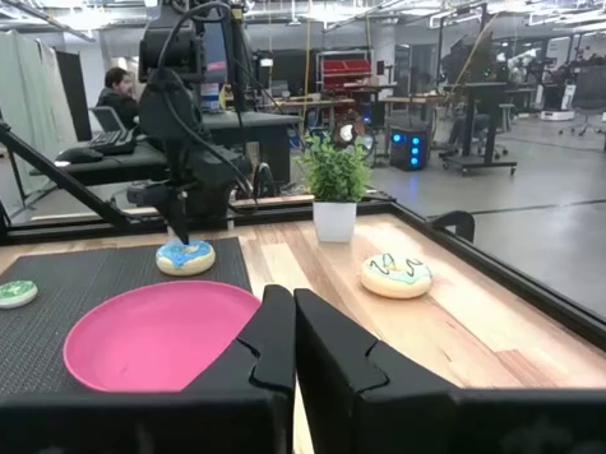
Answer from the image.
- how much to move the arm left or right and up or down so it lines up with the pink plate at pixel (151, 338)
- 0.114 metres left, 0.192 metres down
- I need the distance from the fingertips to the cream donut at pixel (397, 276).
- 0.407 metres
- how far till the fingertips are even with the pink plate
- 0.258 metres
